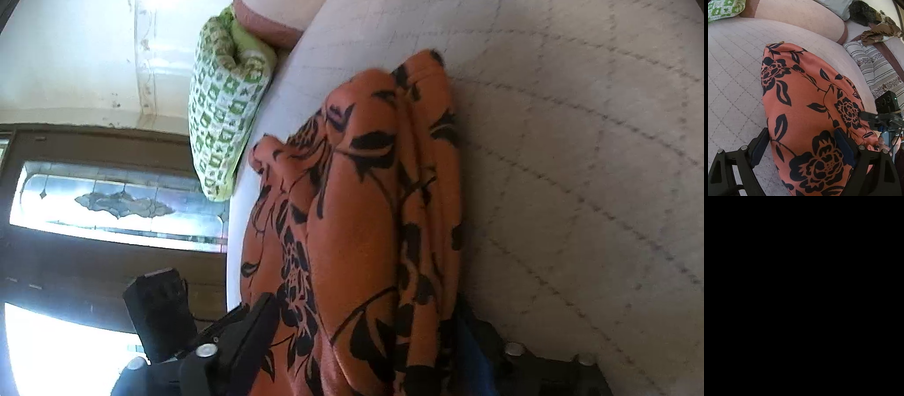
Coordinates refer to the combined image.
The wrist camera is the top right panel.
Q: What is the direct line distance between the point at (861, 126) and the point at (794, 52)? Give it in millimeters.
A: 194 mm.
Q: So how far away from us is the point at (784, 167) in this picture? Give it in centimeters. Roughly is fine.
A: 8 cm.
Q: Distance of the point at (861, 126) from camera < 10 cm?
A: No.
